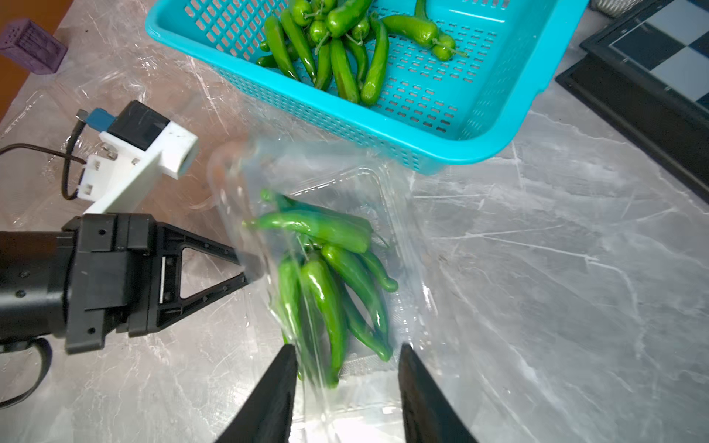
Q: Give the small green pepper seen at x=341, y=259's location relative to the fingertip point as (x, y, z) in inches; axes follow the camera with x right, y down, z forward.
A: (-0.2, -0.8, 3.6)
